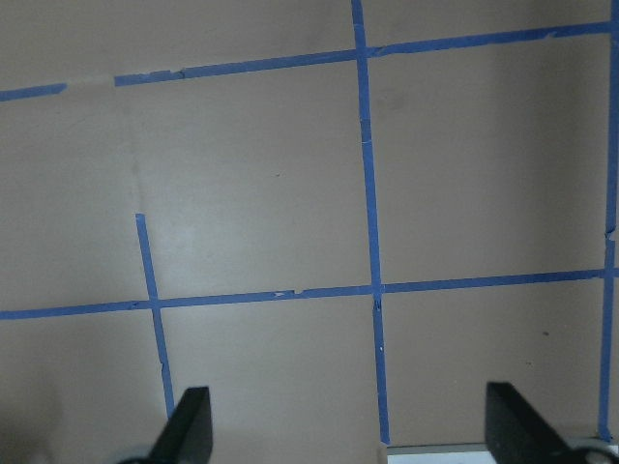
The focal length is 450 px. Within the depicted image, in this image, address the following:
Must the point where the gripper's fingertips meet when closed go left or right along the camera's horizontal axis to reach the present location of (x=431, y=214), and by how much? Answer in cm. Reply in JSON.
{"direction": "right", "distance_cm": 11.0}

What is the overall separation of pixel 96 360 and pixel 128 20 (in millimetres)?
374

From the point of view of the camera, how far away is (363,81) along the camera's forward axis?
1.444ft

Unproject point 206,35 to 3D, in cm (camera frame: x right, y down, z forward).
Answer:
(-10.7, -19.2, 44.1)

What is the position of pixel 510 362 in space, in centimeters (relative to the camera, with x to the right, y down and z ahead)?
(21.3, 14.6, 48.8)

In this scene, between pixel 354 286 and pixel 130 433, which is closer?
pixel 354 286

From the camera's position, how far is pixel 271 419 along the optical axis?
520mm

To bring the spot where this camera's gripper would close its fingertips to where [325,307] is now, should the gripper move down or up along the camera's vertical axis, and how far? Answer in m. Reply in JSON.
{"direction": "down", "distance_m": 0.026}

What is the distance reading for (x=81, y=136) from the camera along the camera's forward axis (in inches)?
18.44

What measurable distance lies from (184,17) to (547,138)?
377 mm

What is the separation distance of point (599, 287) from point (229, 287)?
1.284 ft

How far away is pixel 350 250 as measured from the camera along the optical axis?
0.475m

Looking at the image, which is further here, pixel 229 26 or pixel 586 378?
pixel 586 378

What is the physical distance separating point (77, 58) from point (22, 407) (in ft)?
1.359

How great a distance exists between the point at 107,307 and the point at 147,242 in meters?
0.093

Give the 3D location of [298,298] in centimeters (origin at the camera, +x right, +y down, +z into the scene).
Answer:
(-1.8, 7.5, 48.9)

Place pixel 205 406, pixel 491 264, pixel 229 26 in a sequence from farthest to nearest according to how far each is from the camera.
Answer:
pixel 491 264, pixel 229 26, pixel 205 406

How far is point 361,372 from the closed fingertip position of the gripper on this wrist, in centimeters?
35.8

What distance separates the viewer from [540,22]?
1.376ft

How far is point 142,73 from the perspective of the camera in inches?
17.79

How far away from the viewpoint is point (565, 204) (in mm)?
451

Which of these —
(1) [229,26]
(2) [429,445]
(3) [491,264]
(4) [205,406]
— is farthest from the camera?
(2) [429,445]

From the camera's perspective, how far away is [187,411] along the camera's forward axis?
12.7 cm

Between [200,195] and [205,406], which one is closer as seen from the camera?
[205,406]

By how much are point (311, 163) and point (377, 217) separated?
88mm

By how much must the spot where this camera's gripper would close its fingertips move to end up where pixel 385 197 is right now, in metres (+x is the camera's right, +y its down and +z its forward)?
(0.062, -0.093, 0.302)

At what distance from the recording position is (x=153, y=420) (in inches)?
20.87
